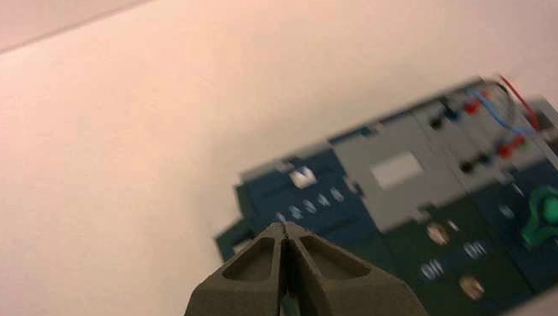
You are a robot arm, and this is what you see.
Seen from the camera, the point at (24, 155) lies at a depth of 46.0 centimetres.
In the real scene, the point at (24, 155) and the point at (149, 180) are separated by 17.3 centimetres, point to point.
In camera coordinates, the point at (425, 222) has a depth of 35.6 centimetres.
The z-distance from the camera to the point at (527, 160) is 38.7 centimetres.
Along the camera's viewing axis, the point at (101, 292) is 39.3 centimetres out.
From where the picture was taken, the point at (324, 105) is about 50.6 centimetres away.
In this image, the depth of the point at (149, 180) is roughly 45.2 centimetres.
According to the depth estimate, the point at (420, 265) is 33.8 centimetres from the camera.
